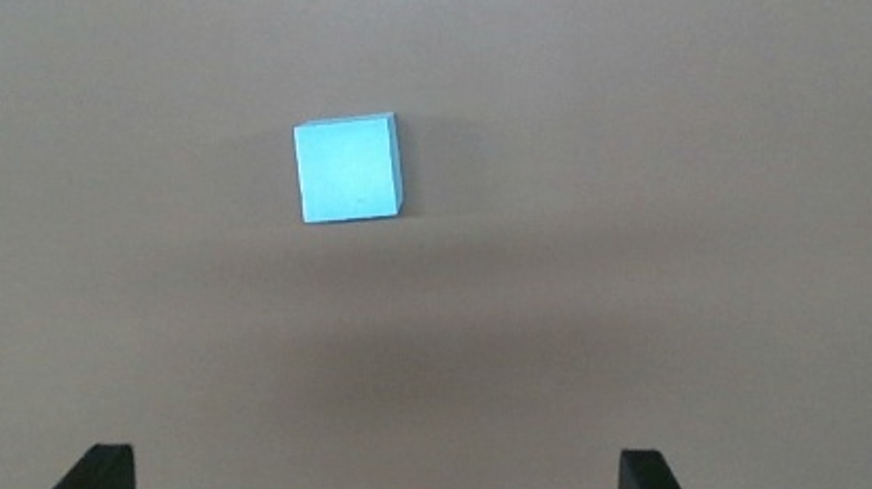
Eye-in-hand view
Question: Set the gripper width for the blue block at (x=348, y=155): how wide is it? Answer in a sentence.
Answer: A grasp on the blue block at (x=348, y=155) requires a jaw opening of about 6.4 centimetres.

